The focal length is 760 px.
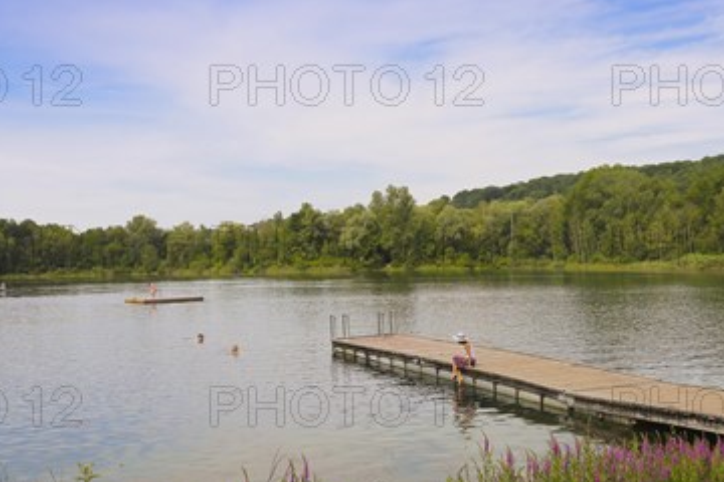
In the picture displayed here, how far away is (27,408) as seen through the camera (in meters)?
24.2

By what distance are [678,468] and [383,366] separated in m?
23.8

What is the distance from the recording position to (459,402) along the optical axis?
76.6 ft

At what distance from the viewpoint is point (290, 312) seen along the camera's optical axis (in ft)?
193

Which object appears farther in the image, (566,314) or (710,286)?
(710,286)

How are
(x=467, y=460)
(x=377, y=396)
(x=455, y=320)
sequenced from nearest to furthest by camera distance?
(x=467, y=460)
(x=377, y=396)
(x=455, y=320)

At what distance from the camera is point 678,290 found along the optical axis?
66377 mm

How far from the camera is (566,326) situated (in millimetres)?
42206

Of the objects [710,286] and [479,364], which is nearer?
[479,364]

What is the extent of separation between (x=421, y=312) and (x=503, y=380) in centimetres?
3130

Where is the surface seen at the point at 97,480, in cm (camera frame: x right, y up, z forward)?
(-541, -495, 1566)

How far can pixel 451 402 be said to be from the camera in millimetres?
23450

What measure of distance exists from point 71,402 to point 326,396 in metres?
8.27

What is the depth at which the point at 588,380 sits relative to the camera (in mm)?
22190

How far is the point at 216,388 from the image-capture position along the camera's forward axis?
2720 cm

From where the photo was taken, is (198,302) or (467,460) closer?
(467,460)

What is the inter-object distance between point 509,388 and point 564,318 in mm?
23959

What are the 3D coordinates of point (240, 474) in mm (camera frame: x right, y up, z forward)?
(-2562, -4970, 15988)

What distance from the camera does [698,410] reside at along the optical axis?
1671 cm

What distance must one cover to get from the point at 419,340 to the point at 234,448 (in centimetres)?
1747

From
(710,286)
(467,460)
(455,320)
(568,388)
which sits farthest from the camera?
(710,286)

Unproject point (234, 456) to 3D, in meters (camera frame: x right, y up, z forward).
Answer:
(-2.94, -5.01, 17.51)

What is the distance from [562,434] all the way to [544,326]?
24.8 m
